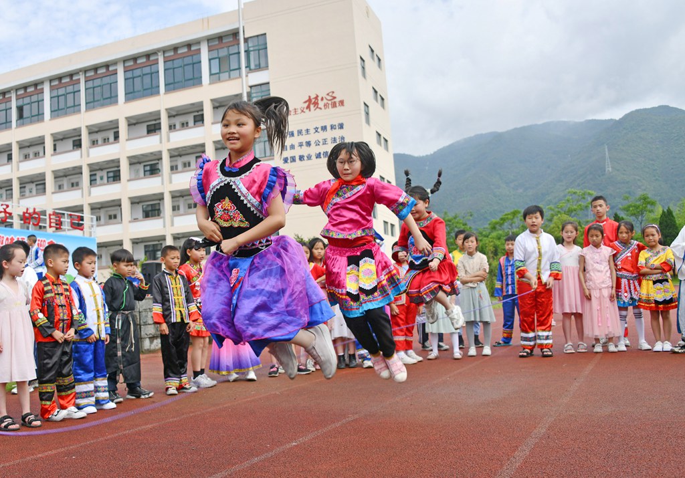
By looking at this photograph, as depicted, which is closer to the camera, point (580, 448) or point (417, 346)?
point (580, 448)

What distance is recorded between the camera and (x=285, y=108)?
4414 mm

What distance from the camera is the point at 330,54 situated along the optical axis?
108 feet

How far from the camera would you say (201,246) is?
3.99 meters

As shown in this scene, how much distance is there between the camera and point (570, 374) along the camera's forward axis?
21.0 ft

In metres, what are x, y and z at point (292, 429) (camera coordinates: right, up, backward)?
(-0.38, -1.45, -4.58)

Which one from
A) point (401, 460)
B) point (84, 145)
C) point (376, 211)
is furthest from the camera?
point (84, 145)

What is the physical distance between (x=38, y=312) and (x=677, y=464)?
5.34 meters

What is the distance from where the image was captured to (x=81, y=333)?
6.13 m

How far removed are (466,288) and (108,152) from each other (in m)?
34.2

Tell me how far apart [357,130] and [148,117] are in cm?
1475

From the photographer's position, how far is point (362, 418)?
4.82 m

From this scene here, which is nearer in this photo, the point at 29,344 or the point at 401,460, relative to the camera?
the point at 401,460

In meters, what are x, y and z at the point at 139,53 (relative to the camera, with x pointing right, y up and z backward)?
(-12.76, 11.65, -37.75)

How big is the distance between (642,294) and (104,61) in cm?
3820

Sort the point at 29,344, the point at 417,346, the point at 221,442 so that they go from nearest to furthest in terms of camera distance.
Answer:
the point at 221,442
the point at 29,344
the point at 417,346

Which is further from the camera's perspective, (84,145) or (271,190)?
(84,145)

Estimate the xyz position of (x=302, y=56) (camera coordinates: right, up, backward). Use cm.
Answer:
(-222, 1019, -3350)

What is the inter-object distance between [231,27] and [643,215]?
38047mm

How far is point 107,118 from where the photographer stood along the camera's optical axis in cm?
3884

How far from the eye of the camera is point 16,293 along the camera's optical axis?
5.64 metres

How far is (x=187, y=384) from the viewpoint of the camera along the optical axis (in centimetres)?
730

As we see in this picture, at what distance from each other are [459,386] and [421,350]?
4.35 m
